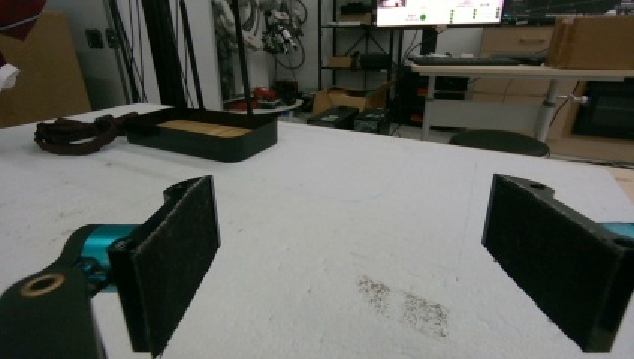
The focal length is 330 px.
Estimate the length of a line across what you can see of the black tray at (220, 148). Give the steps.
True size ≈ 19.9 cm
Edge pixels: (125, 127), (276, 141)
Size in pixels = √((276 - 125)² + (141 - 127)²) = 152 px
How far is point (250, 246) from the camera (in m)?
0.225
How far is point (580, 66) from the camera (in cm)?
119.3
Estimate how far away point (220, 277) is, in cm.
19.7
